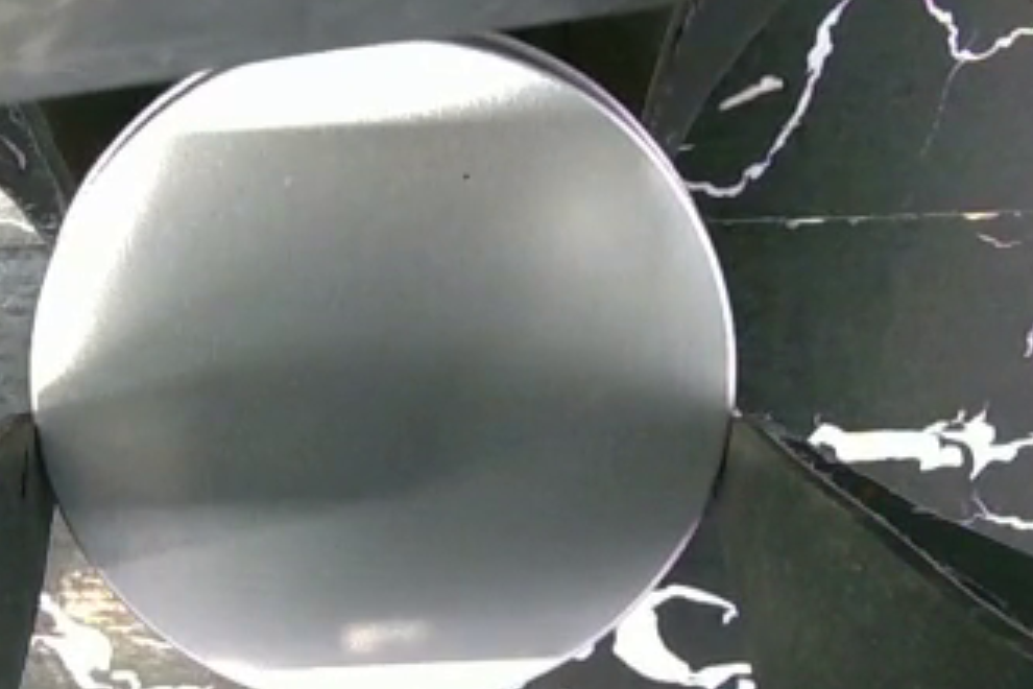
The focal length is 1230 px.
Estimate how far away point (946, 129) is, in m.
0.211
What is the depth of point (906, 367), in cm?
22.0
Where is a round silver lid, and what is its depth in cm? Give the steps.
Location: (380, 358)
Endpoints: (42, 428), (730, 330)
Span in the image = sqrt((730 - 42)**2 + (428 - 330)**2) = 695 px
Real span ~ 8.0 cm
Depth = focal length * real span / span in the image = 1230 * 8.0 / 695 = 14.2 cm
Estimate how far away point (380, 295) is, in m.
0.138
